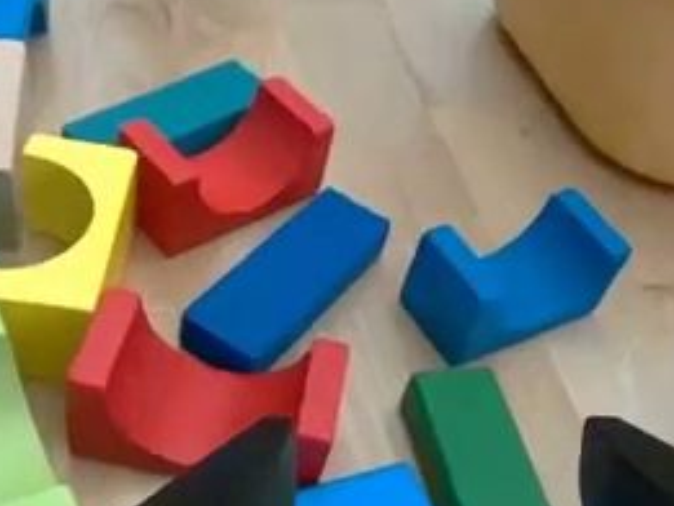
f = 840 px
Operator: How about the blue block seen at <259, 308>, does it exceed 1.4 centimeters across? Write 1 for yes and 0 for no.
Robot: 1
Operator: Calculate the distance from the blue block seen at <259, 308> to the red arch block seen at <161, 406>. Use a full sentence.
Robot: distance from the blue block seen at <259, 308> to the red arch block seen at <161, 406> is roughly 3.9 centimeters
